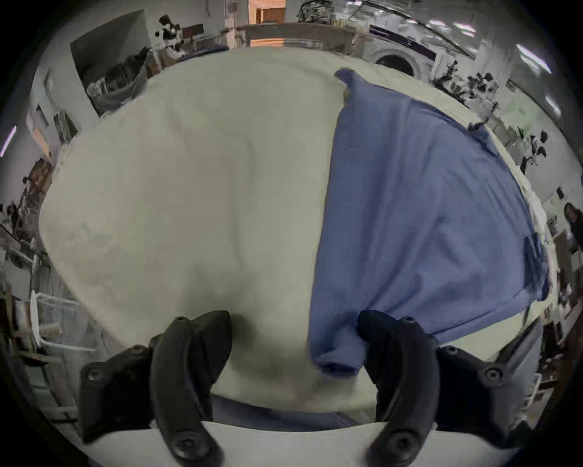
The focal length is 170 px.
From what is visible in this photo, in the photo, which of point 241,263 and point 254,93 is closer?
point 241,263

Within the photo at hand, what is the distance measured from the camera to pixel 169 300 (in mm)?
139

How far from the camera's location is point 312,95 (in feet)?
0.634

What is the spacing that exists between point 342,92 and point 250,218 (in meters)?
0.248

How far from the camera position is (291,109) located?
17.8cm

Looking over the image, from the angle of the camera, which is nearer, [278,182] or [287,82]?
[278,182]

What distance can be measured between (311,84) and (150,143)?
255 mm

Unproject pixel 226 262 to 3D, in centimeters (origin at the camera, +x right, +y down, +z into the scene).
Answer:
(-6.0, 2.6, 15.1)

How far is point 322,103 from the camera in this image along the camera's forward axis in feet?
0.616

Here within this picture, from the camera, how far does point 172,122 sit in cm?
16.5

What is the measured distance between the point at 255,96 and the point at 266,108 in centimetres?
4.1

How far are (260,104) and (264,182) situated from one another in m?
0.119

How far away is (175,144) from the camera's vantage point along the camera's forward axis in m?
0.156

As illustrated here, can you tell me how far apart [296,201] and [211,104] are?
0.189 m

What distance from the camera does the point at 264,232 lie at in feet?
0.516

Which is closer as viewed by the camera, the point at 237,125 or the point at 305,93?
the point at 237,125

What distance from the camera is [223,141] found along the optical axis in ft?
0.528

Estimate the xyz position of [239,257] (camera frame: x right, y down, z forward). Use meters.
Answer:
(-0.048, 0.022, 0.153)

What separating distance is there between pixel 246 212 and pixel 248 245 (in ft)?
0.100

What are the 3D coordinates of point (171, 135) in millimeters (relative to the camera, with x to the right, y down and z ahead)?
(-149, -122, 157)

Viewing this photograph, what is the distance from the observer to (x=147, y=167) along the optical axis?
0.149m
